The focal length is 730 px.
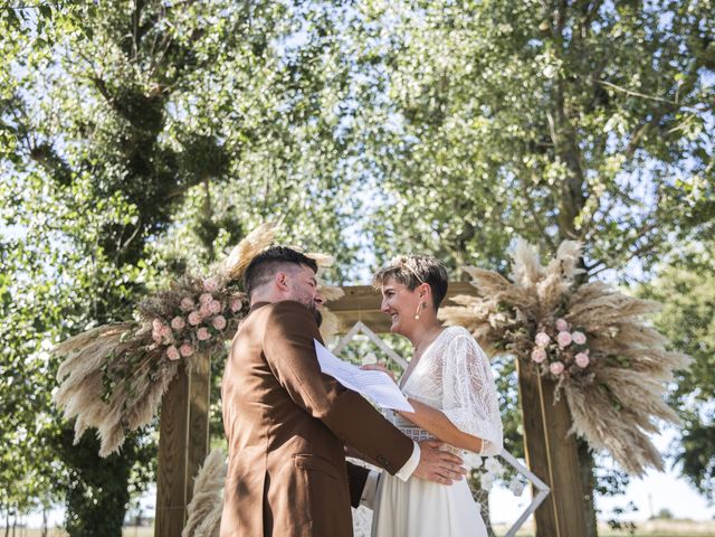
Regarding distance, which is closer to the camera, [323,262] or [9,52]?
[323,262]

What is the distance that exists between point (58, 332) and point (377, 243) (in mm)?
5015

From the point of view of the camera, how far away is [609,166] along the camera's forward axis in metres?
7.81

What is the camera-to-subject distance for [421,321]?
9.50 ft

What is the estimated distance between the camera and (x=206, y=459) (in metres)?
4.40

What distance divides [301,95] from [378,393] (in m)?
6.96

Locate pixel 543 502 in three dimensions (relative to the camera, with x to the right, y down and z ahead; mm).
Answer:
(1149, 1445, 4520)

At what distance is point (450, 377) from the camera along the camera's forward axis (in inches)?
103

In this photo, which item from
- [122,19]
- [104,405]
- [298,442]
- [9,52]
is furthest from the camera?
[122,19]

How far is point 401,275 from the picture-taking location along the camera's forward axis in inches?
115

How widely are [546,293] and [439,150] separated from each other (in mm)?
4703

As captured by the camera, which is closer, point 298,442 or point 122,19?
point 298,442

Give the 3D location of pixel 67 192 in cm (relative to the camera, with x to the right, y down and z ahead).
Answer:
(-267, -69, 674)

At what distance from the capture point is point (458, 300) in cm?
467

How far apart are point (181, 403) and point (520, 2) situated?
20.9 feet

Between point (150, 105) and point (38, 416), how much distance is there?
3.24m

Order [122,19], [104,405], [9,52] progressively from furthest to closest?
[122,19], [9,52], [104,405]

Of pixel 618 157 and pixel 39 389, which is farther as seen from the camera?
pixel 618 157

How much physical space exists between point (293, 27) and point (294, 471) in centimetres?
769

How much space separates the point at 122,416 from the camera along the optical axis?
4.34m

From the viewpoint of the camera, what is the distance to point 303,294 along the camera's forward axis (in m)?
2.65

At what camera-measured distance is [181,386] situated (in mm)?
4605

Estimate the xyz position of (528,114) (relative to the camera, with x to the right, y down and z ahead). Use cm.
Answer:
(204, -182, 869)
